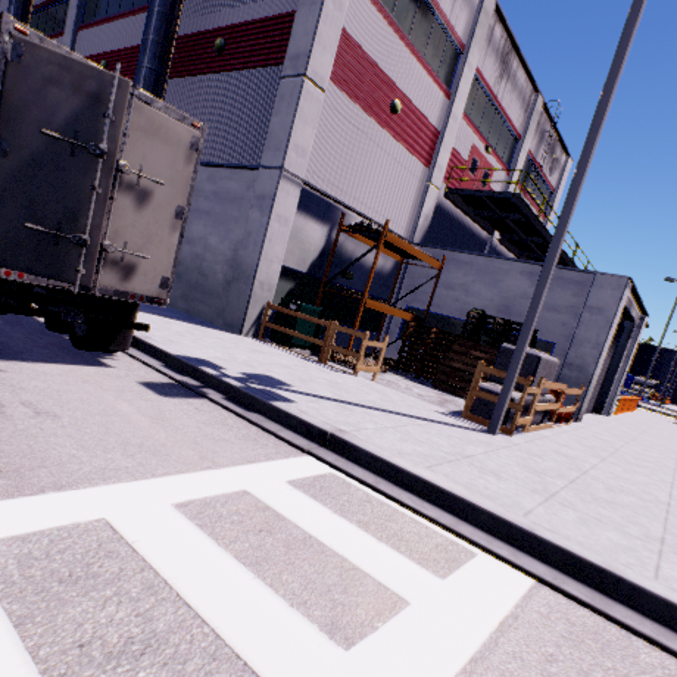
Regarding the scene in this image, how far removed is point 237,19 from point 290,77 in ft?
12.9

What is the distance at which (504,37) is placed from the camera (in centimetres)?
2196

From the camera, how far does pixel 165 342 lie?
955cm

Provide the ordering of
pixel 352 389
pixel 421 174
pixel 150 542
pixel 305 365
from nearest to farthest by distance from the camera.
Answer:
1. pixel 150 542
2. pixel 352 389
3. pixel 305 365
4. pixel 421 174

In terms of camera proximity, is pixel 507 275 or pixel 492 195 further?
pixel 492 195

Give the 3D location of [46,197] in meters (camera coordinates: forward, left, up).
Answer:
(5.73, 3.54, 1.68)

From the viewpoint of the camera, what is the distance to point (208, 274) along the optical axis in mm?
15504

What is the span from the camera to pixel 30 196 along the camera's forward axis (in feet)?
18.6

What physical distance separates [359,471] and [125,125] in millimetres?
5567

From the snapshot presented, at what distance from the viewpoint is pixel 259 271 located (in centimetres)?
1399

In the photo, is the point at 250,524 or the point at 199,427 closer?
the point at 250,524

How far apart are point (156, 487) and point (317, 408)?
3718 millimetres

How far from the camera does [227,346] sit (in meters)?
11.2

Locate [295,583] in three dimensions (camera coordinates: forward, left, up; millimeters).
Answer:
(3175, 306, -1730)

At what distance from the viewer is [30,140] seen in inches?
220

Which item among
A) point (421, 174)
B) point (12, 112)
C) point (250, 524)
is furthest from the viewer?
point (421, 174)

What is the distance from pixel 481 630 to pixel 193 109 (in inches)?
705

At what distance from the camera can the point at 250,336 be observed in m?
14.3

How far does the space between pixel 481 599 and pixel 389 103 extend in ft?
54.9

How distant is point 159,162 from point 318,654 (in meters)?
6.68

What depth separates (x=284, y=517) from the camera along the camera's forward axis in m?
4.10

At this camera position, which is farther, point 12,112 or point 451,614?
point 12,112

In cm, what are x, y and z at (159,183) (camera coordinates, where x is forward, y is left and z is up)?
(695, 261, 222)
